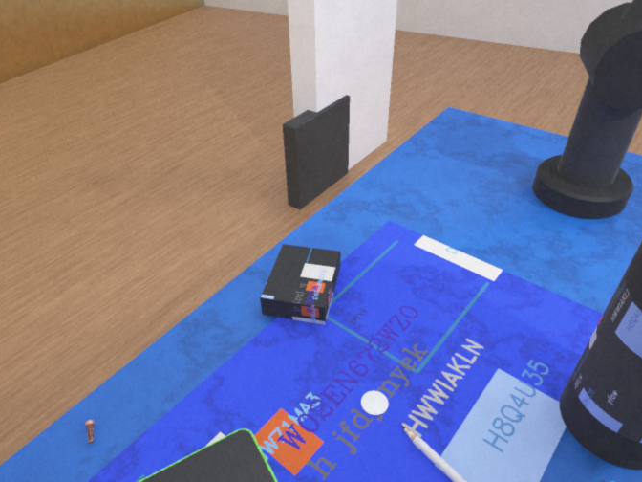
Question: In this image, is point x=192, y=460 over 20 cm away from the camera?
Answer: yes

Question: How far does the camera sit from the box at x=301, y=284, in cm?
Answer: 53.3 cm

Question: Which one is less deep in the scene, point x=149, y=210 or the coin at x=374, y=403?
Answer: the coin at x=374, y=403

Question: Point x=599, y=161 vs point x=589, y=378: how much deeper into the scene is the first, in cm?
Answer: 23.9 cm

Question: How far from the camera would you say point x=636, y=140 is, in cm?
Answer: 226.4 cm

